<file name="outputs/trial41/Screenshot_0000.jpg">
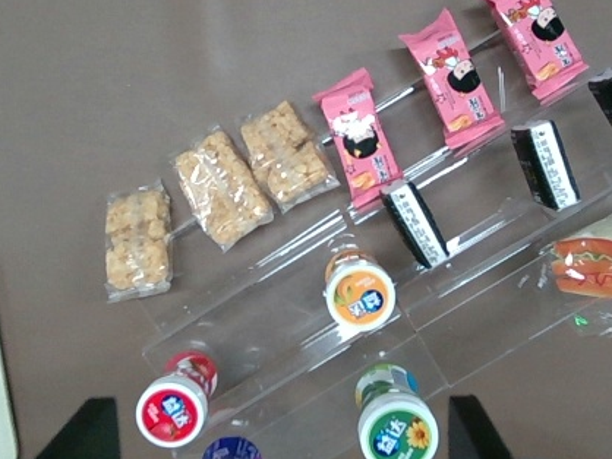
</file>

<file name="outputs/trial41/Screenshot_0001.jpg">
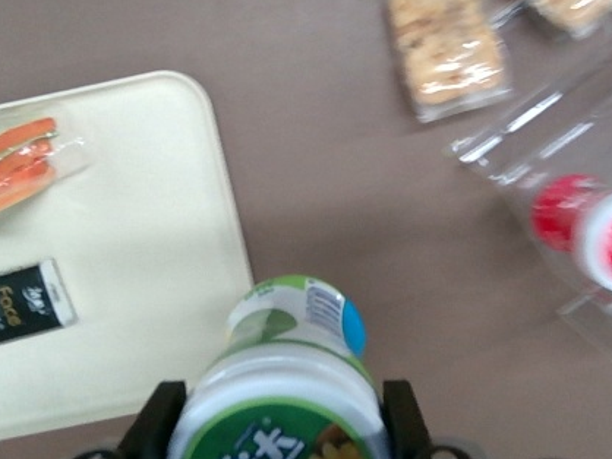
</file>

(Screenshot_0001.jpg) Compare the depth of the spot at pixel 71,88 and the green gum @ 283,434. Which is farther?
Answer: That's the spot at pixel 71,88.
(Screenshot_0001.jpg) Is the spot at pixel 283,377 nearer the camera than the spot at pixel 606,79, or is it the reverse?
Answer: The spot at pixel 283,377 is closer to the camera.
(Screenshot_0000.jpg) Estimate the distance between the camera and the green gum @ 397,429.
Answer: Estimated at 15.5 inches.
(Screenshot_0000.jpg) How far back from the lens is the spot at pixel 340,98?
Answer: Estimated at 20.9 inches.
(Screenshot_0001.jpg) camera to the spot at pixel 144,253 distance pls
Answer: It's about 18.1 inches away.
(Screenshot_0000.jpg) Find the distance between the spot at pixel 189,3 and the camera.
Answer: Its depth is about 23.2 inches.
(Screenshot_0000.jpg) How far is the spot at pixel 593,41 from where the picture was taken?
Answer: Close to 22.8 inches.
